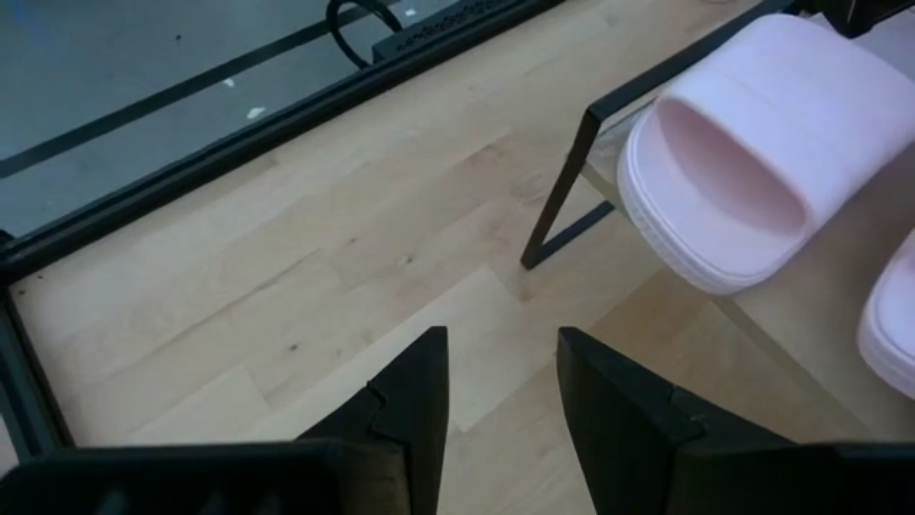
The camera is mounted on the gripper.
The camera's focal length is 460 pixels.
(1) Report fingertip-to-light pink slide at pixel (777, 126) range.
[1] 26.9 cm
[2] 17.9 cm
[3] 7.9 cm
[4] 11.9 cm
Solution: 2
